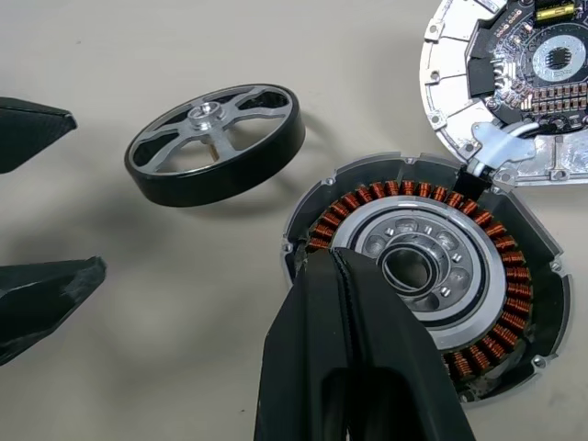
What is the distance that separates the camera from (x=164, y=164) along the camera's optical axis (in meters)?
0.159

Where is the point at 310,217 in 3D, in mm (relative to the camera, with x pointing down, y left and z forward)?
(-1, -8, 136)

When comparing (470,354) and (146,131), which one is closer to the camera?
(470,354)

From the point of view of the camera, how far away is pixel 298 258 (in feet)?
0.423

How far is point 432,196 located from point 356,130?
0.228ft

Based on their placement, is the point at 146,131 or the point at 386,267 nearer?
the point at 386,267

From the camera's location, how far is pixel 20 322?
0.269 ft

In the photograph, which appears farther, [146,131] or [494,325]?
[146,131]

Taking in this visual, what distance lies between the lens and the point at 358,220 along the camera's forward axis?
133 mm

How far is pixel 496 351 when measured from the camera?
10.7 cm

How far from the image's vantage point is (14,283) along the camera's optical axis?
0.080 meters

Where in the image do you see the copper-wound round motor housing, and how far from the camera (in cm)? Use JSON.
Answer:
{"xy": [432, 275], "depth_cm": 12.2}

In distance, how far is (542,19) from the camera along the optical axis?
12.6 cm

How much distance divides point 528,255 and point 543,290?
1.3 centimetres

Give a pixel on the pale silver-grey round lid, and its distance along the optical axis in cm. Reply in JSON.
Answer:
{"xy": [532, 81], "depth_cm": 13.0}

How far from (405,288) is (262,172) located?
6.7 centimetres

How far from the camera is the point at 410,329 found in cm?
6.3

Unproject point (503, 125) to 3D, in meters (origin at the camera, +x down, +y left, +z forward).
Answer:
(-0.036, -0.081, 0.136)

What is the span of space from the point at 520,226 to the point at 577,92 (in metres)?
0.050
